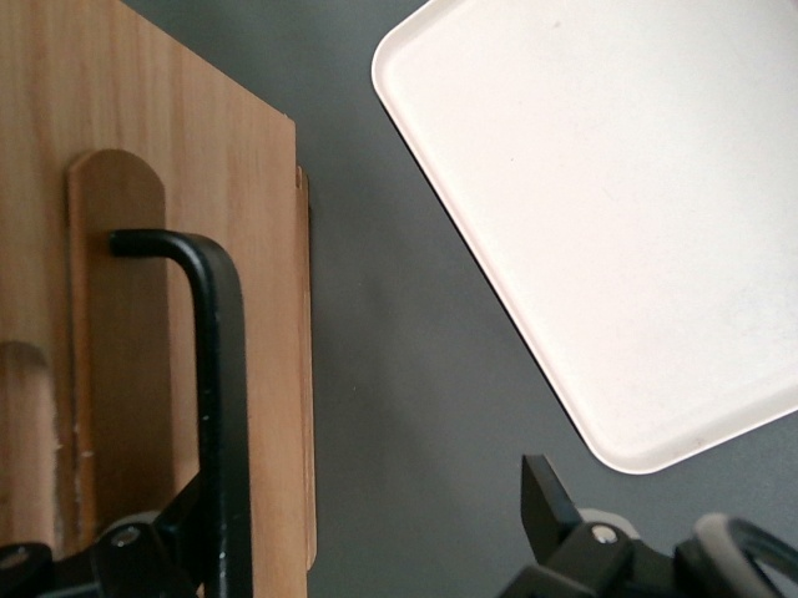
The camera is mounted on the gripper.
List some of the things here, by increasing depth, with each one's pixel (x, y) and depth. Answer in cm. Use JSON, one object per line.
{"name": "wooden box with handle", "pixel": [107, 121], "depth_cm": 13.7}
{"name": "white plastic tray", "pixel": [622, 175], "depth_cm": 34.3}

